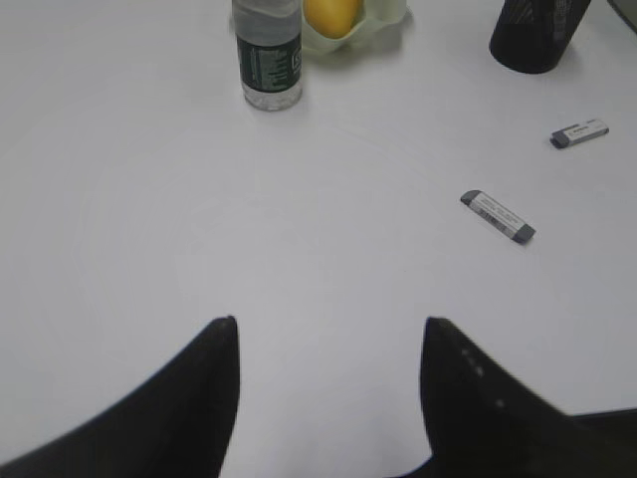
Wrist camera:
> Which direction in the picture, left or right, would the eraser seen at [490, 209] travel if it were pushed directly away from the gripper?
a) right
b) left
a
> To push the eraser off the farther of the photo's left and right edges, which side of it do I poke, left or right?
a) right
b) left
a
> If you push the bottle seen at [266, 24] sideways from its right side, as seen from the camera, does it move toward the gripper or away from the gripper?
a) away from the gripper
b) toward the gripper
a
